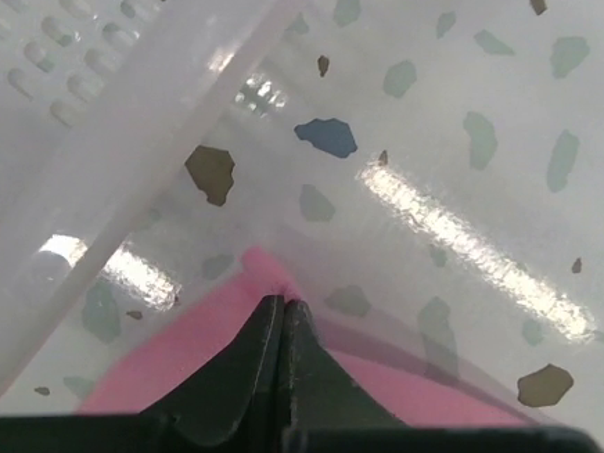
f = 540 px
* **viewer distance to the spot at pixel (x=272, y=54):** 0.167 meters
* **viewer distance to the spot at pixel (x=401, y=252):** 0.174 meters
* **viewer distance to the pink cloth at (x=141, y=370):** 0.178 meters
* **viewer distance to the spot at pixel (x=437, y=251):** 0.173 meters
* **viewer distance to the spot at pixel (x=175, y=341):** 0.177 meters
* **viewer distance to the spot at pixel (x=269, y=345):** 0.107 meters
